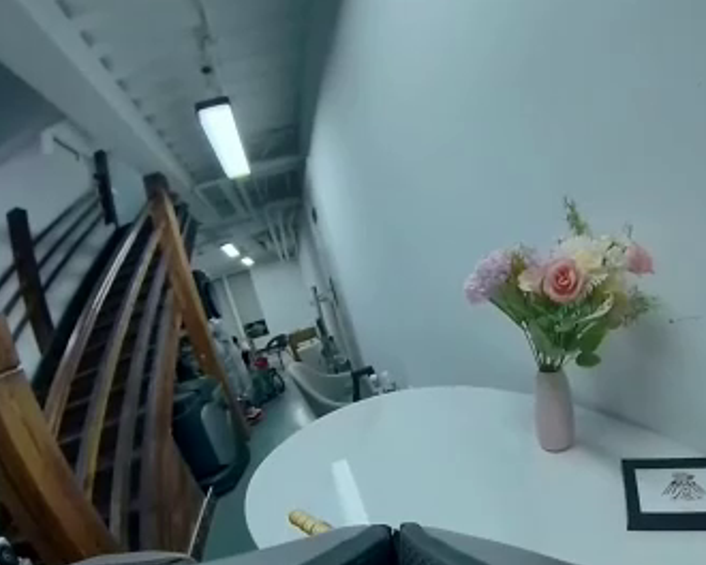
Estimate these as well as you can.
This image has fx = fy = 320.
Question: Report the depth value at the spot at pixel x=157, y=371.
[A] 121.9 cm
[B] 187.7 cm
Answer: [B] 187.7 cm

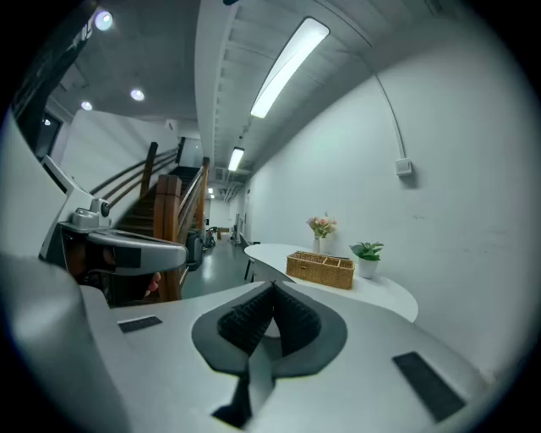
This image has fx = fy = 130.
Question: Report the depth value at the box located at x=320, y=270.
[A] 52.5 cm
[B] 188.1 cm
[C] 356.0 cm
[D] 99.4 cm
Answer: [A] 52.5 cm

